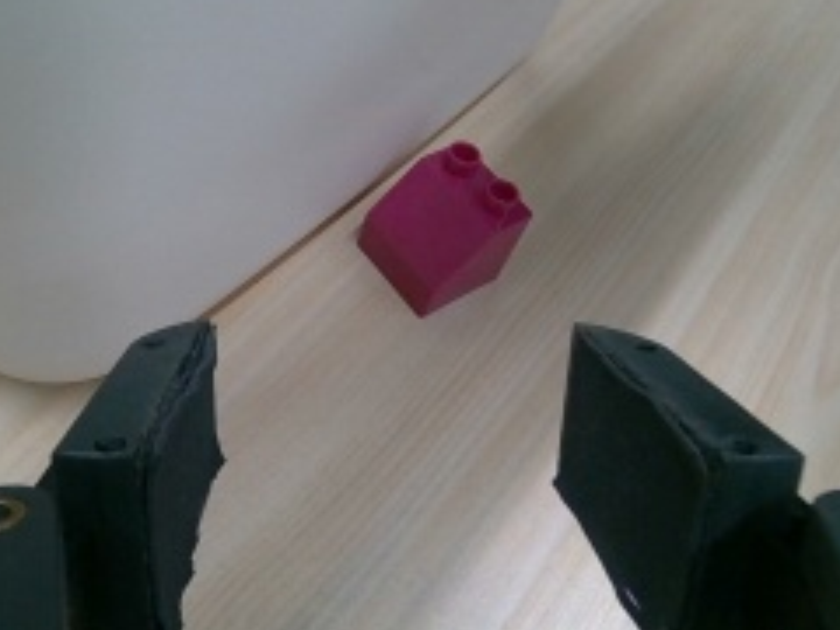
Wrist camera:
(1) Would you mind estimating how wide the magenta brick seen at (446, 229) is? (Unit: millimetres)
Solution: 43 mm
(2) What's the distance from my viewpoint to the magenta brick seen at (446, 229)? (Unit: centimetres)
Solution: 20.7 cm
